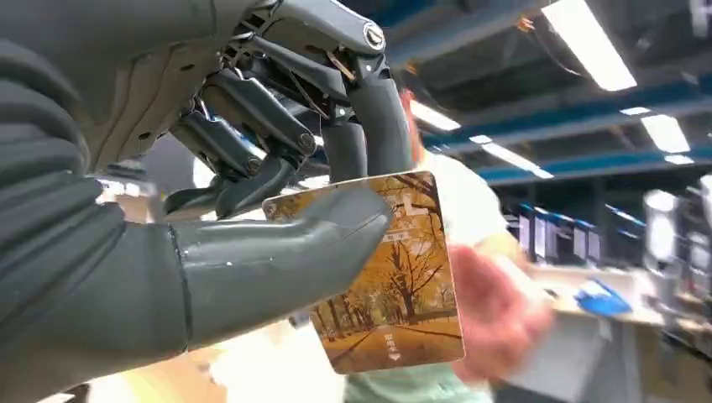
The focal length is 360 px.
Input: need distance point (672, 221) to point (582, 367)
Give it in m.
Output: 1.12
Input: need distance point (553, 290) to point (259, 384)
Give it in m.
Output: 2.12
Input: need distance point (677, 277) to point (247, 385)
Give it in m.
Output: 1.86
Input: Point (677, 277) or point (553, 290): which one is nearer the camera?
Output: point (677, 277)
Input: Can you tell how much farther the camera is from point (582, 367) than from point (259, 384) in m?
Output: 1.67
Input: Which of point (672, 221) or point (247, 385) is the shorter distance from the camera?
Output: point (247, 385)
